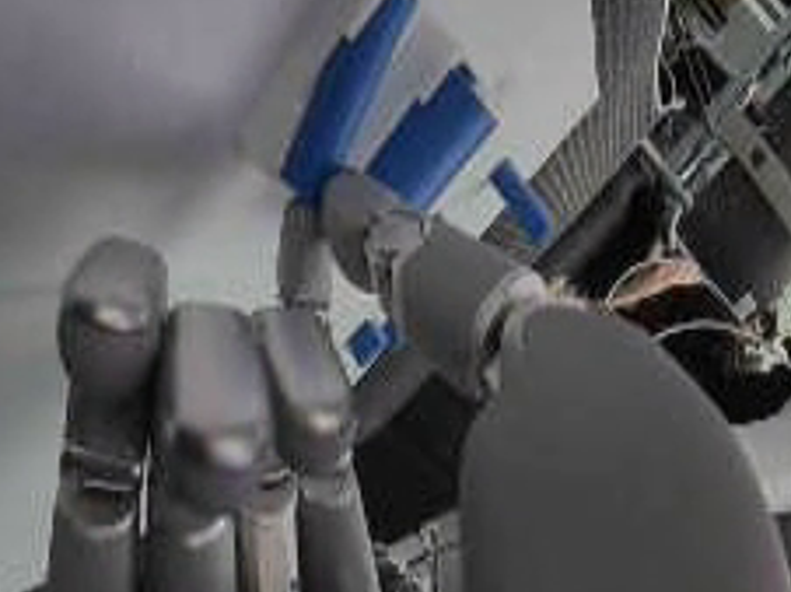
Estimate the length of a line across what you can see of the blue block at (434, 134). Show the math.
True size ~ 2.2 cm
Endpoints: (406, 111), (466, 159)
Apparent size = sqrt((466 - 406)**2 + (159 - 111)**2) = 77 px
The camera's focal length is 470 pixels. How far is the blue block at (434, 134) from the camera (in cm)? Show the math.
Distance from the camera = focal length * true size / apparent size = 470 * 2.2 / 77 = 13.4 cm
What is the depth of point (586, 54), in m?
0.24
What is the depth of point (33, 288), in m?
0.10
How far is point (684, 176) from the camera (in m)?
1.07
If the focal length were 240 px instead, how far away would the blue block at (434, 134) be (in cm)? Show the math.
Distance from the camera = focal length * true size / apparent size = 240 * 2.2 / 77 = 6.9 cm
